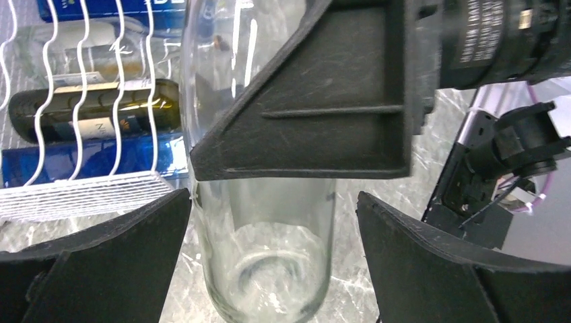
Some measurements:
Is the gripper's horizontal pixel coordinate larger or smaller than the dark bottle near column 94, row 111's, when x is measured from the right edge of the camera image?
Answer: Smaller.
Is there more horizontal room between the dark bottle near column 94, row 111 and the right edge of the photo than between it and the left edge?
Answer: Yes.
